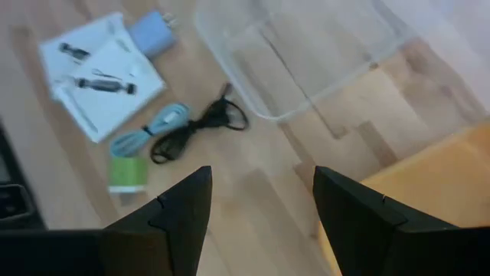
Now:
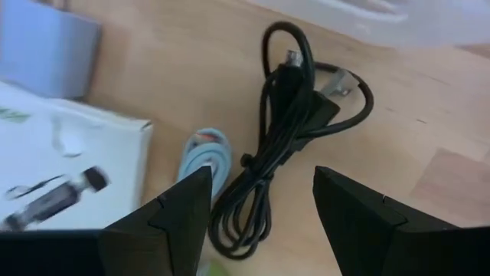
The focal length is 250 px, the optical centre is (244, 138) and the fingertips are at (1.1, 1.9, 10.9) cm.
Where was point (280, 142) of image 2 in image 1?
[208, 123]
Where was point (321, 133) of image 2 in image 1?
[224, 125]
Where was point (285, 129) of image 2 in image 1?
[212, 117]
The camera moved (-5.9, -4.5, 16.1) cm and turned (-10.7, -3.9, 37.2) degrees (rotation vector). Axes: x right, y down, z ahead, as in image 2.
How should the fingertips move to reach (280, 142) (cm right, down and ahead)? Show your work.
In image 1: (208, 123)
Lens distortion: small
Without the rotation = (208, 123) rotated by (10.7, 3.9, -37.2) degrees = (207, 99)
Parallax in x = 207 - 280 = -73 px
Pixels from centre = 207 - 244 = -37 px
Depth = (focal length · move right - pixels from centre · move ahead) / parallax = (250 · (-5.9) - (-37) · 16.1) / (-73) = (-1475 - (-595.7)) / (-73) = -879.3 / (-73) = 12.0 cm
Right of the camera = (x - centre x) · depth / focal length = (280 - 244) · 12.0 / 250 = 1.7 cm
Down from the camera = (y - centre y) · depth / focal length = (142 - 138) · 12.0 / 250 = 0.2 cm
From the fingertips = (right, down, depth) - fingertips = (1.7, 0.2, 12.0) - (1.1, 1.9, 10.9) = (0.6, -1.7, 1.1) cm
Would the fingertips close on that exact spot? no
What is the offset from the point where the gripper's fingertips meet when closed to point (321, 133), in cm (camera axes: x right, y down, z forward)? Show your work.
In image 1: (224, 125)
Lens distortion: small
Without the rotation = (224, 125) rotated by (10.7, 3.9, -37.2) degrees = (221, 90)
Parallax in x = 221 - 321 = -100 px
Pixels from centre = 221 - 244 = -23 px
Depth = (focal length · move right - pixels from centre · move ahead) / parallax = (250 · (-5.9) - (-23) · 16.1) / (-100) = (-1475 - (-370.3)) / (-100) = -1104.7 / (-100) = 11.0 cm
Right of the camera = (x - centre x) · depth / focal length = (321 - 244) · 11.0 / 250 = 3.4 cm
Down from the camera = (y - centre y) · depth / focal length = (133 - 138) · 11.0 / 250 = -0.2 cm
From the fingertips = (right, down, depth) - fingertips = (3.4, -0.2, 11.0) - (1.1, 1.9, 10.9) = (2.3, -2.1, 0.1) cm
Would the fingertips close on that exact spot? no
